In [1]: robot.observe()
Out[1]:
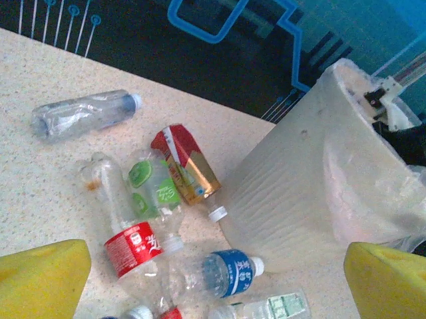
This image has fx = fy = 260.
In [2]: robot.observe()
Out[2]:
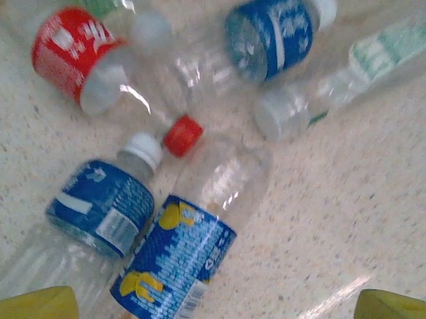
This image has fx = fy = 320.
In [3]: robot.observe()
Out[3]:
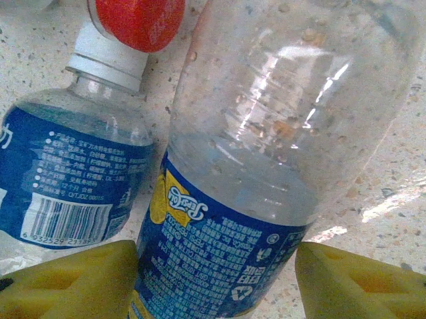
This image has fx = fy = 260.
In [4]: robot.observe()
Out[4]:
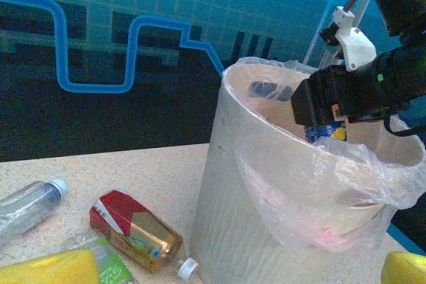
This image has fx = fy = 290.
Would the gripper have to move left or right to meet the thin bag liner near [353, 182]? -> right
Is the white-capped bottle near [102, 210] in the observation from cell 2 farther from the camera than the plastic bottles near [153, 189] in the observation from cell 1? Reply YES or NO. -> NO
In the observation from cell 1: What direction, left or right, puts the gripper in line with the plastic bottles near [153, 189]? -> left
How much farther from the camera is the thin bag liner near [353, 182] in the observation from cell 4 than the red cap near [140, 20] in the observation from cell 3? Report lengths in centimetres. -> 17.2
